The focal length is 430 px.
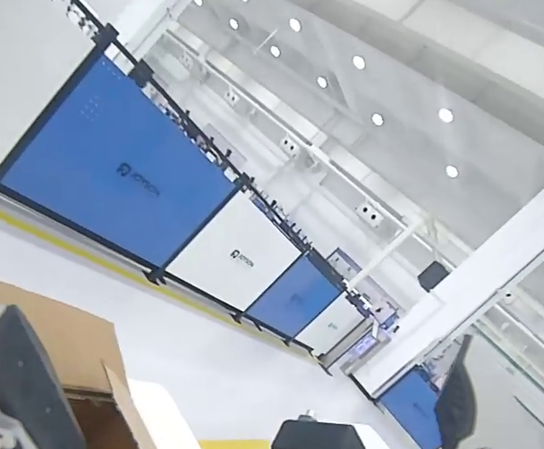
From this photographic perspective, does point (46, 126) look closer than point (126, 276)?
Yes

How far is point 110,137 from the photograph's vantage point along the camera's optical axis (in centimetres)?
267.3

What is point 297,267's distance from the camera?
4799 mm

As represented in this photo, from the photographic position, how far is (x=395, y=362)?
24.464 feet

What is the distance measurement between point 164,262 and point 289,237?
1.38 metres

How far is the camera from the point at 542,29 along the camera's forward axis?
7.78 m

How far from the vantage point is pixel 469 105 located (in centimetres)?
903.3

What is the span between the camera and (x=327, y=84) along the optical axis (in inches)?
392.79

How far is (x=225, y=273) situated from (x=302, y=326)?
7.054 feet

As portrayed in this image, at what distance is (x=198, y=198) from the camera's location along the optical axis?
11.026 ft

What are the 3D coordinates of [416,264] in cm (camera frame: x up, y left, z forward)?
(-79.5, -284.6, 861.6)

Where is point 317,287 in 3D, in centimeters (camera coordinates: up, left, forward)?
(-78.8, -57.4, 537.2)

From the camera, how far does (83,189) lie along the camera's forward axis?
274.0 centimetres

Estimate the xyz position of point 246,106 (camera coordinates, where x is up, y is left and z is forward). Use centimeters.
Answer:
(226.5, 51.2, 898.7)

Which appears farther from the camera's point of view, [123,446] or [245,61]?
[245,61]

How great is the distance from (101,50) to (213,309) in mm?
2625

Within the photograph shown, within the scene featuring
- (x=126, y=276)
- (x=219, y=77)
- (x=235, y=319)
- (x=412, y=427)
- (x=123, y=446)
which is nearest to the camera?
(x=123, y=446)

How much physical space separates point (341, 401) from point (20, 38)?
5.27 meters

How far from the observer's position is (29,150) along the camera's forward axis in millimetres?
2415

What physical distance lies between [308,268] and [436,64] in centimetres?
613.7

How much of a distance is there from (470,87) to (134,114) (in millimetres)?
8088

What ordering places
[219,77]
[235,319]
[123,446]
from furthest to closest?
1. [219,77]
2. [235,319]
3. [123,446]
